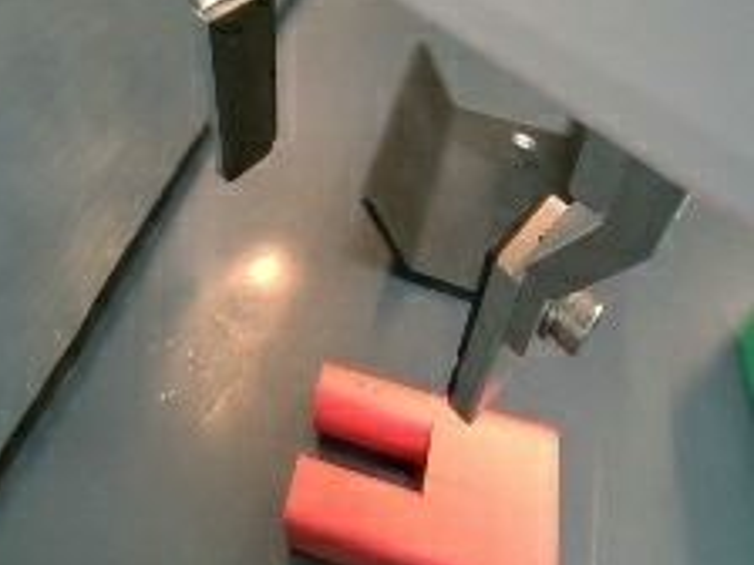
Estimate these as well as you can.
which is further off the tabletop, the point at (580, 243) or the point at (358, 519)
point at (580, 243)

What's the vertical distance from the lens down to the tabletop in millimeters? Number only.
210

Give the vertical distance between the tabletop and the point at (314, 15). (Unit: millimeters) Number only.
0

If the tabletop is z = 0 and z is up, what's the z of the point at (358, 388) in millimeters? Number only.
24

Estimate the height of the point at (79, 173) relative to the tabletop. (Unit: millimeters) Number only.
36

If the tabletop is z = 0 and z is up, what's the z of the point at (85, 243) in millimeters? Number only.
22

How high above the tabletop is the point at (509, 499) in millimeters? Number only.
24

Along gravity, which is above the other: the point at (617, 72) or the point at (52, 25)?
point at (617, 72)

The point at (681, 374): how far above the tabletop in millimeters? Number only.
0

